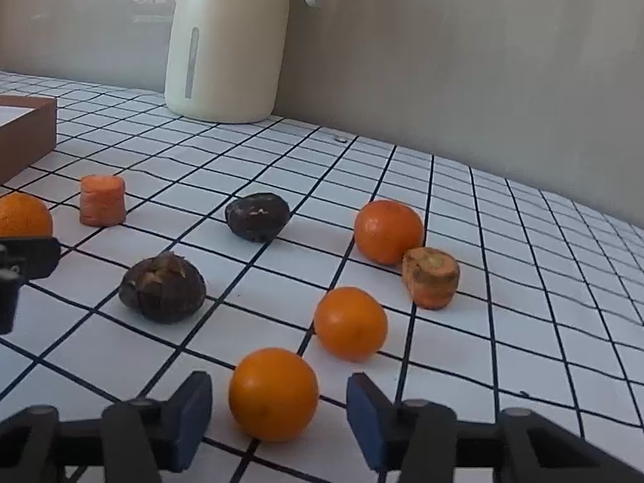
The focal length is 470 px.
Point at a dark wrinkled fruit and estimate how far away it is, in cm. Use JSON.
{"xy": [165, 288], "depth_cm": 19.8}
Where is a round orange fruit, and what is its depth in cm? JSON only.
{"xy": [273, 387], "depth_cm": 14.7}
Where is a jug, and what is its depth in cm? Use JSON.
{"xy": [231, 16], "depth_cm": 43.6}
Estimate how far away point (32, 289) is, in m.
0.21
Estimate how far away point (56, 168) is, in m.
0.34
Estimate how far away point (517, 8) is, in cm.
43.5
